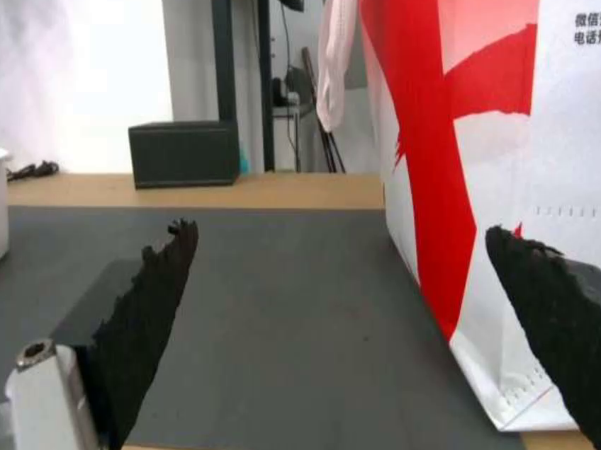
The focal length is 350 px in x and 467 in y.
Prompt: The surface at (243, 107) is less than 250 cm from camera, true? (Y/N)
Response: Y

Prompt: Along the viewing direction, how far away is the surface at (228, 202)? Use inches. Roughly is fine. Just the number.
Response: 24

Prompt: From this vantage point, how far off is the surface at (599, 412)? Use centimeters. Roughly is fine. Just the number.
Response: 8

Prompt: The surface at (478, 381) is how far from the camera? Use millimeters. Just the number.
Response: 216

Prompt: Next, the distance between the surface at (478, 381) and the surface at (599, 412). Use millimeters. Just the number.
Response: 148

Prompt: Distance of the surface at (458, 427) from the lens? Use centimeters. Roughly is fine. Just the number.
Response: 23

